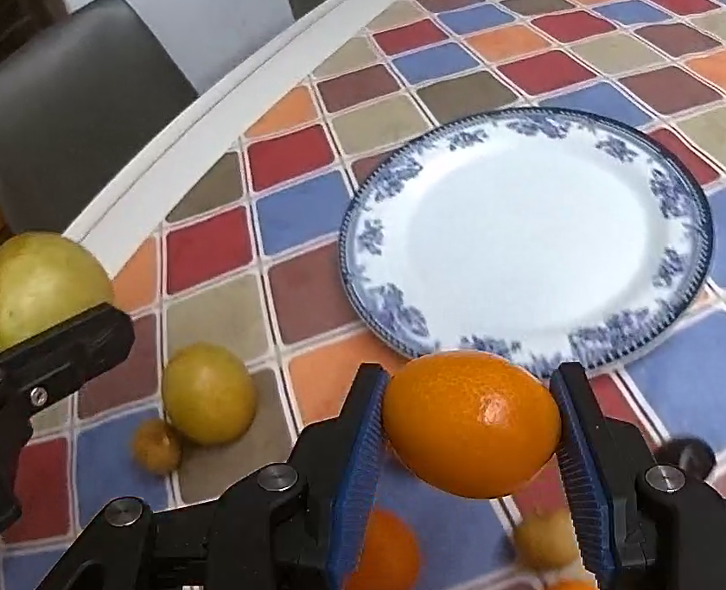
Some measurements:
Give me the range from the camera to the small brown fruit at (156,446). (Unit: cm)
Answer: 24.9
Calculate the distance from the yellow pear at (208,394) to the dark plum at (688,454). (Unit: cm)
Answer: 20.8
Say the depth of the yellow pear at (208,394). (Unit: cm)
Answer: 24.1
